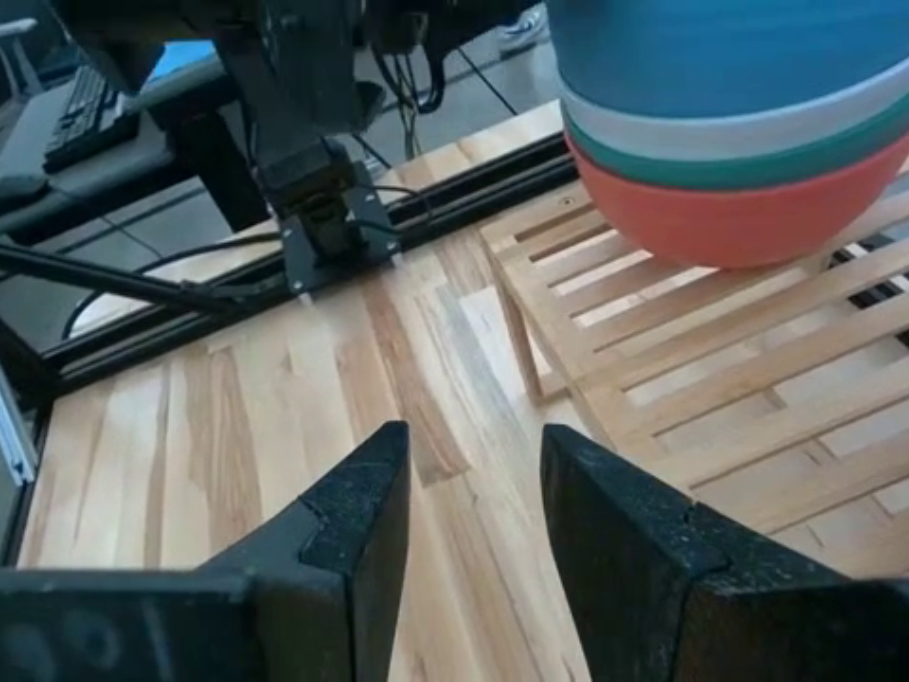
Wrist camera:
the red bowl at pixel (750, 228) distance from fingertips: 200 millimeters.
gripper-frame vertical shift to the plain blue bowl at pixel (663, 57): Up: 75 millimeters.
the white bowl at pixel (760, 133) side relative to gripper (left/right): Right.
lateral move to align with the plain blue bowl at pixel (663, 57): Right: 75 millimeters.
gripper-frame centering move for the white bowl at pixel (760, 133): Right: 108 millimeters, up: 50 millimeters.
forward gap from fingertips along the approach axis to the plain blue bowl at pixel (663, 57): 144 millimeters.
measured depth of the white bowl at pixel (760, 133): 214 millimeters.
